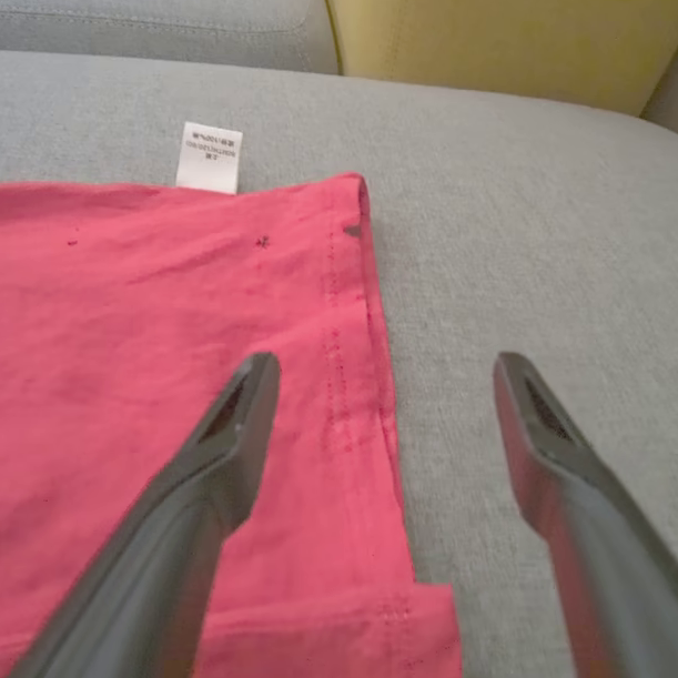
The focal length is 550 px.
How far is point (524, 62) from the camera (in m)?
0.505
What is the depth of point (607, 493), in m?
0.075
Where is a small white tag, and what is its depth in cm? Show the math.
Location: (206, 171)
Endpoints: (180, 154), (238, 161)
Size in the image = √((238 - 180)² + (161 - 154)²) = 58 px
Real size ≈ 2.7 cm
Distance from the camera = focal length × real size / size in the image = 550 × 2.7 / 58 = 25.6 cm
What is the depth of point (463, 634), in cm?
15.6
